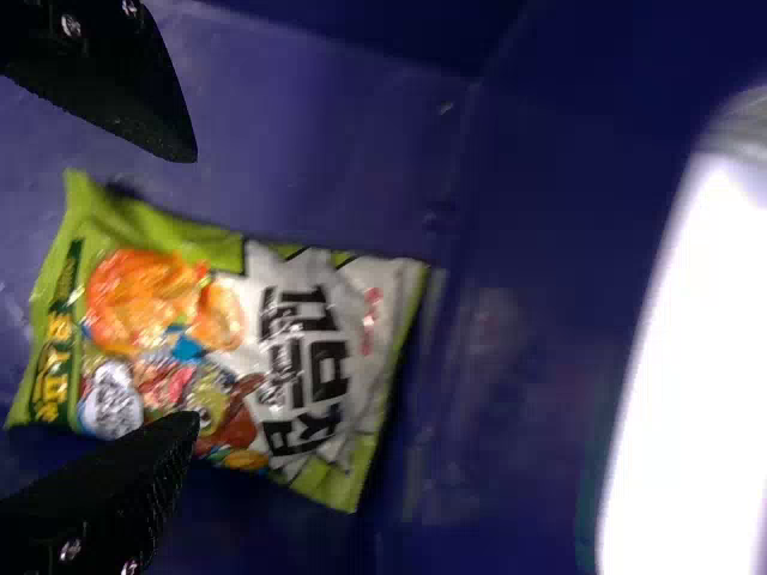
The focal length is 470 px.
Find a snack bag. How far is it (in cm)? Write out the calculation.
Location: (301, 373)
Endpoints: (30, 296), (391, 390)
Apparent span = √((391 - 30)² + (390 - 296)²) = 373 px
Real span ≈ 23.7 cm
Depth = focal length · real span / apparent span = 470 · 23.7 / 373 = 29.9 cm
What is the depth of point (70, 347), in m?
0.28
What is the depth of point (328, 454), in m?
0.30
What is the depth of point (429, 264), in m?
0.33
